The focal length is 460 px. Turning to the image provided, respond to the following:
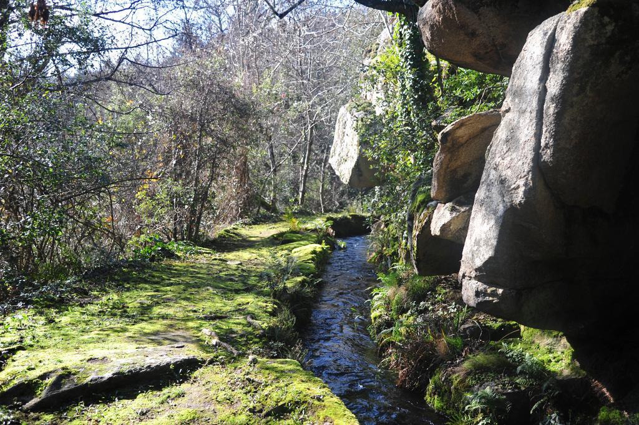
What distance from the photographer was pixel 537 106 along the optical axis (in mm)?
4121

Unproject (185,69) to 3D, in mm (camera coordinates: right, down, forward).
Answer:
(-3470, -3704, 11875)

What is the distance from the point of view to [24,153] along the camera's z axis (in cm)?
664

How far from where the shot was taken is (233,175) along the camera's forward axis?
14984mm

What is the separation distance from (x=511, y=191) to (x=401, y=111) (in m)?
6.18

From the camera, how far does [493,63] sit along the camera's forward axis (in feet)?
19.1

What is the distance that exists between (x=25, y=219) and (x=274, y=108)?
1372 centimetres

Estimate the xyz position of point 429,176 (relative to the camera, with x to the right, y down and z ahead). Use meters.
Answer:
(1.90, -0.62, 7.90)

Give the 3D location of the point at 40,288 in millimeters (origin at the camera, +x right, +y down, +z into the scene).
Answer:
(-3967, 1073, 6508)

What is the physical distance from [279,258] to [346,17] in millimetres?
13071

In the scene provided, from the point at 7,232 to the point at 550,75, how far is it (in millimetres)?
6802

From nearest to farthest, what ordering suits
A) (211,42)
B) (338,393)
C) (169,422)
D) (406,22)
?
(169,422) < (338,393) < (406,22) < (211,42)

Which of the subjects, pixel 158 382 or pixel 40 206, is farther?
pixel 40 206

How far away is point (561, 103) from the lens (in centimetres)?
394

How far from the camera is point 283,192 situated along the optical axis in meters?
22.3

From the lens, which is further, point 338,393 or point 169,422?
point 338,393

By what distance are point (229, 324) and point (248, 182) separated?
10.3m

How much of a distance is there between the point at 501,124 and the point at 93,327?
5312mm

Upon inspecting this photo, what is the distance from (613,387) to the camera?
427 centimetres

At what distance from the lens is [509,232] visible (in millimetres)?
4332

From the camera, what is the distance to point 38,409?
3959 millimetres

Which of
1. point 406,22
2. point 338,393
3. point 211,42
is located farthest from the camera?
point 211,42

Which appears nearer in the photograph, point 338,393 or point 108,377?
point 108,377
